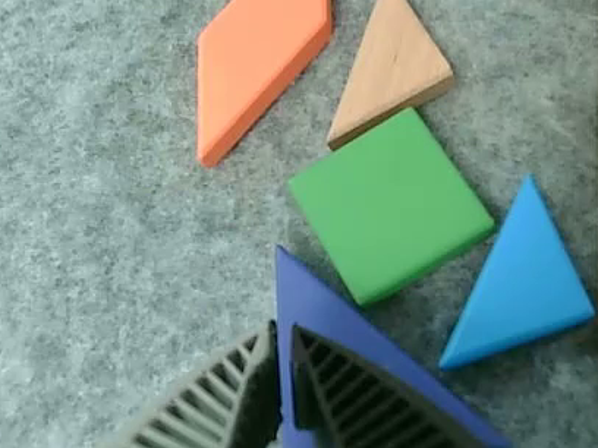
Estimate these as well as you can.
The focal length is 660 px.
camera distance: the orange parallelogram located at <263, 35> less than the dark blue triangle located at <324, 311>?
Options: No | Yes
No

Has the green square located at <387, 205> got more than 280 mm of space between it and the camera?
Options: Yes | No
No

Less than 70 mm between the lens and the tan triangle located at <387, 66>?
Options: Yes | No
No

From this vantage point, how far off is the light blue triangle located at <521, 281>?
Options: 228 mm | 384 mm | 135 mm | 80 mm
135 mm

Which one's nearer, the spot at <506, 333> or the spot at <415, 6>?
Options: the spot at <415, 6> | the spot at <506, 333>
the spot at <506, 333>

